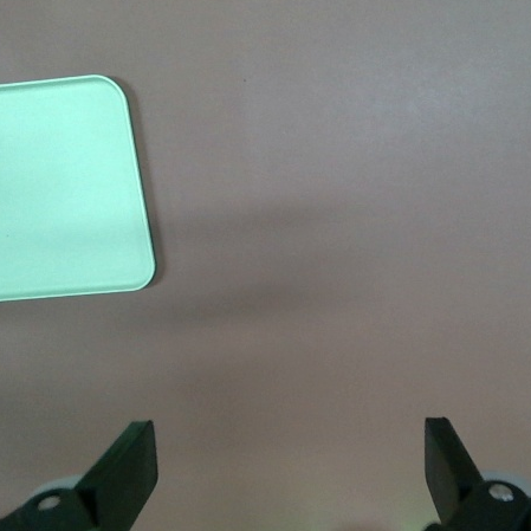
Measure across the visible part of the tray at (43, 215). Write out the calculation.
True size: about 27.0 cm
Edge pixels: (31, 81), (48, 296)
Size in pixels = sqrt((48 - 31)^2 + (296 - 81)^2) = 216 px
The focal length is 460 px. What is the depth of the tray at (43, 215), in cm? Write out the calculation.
Distance = focal length * true size / size in pixels = 460 * 27.0 / 216 = 57.5 cm
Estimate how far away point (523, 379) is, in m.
0.61
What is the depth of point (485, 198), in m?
0.56
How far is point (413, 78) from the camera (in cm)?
53.1
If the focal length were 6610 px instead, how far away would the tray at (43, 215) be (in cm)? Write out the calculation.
Distance = focal length * true size / size in pixels = 6610 * 27.0 / 216 = 826.2 cm
